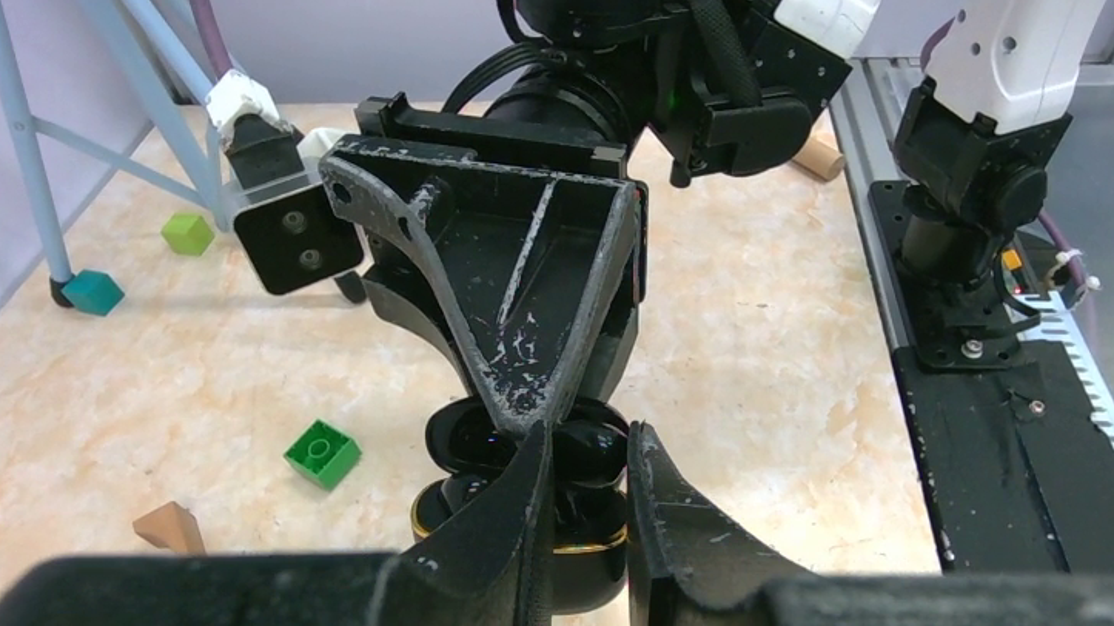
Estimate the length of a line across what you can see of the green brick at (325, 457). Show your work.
Real size ≈ 3.9 cm
Endpoints: (303, 434), (344, 476)
Size in the image = √((344 - 303)² + (476 - 434)²) = 59 px
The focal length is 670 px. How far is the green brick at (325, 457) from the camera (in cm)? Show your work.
Depth = focal length · real size / size in the image = 670 · 3.9 / 59 = 44.3 cm
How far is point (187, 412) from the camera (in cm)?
46.9
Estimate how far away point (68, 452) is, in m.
0.453
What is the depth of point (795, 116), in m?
0.280
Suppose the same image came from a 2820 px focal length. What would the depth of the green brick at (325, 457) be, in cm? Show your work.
Depth = focal length · real size / size in the image = 2820 · 3.9 / 59 = 186.4 cm
